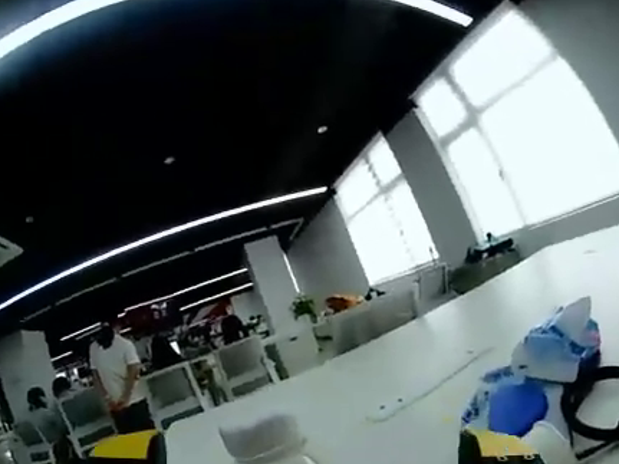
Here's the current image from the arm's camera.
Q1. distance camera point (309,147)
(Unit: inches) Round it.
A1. 136 in

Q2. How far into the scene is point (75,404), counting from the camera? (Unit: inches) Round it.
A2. 62 in

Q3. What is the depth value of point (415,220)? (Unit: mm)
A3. 3180 mm

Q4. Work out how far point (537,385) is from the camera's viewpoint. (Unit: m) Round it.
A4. 0.26 m

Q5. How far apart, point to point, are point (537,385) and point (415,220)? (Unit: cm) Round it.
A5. 306 cm

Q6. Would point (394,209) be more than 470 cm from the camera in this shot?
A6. no

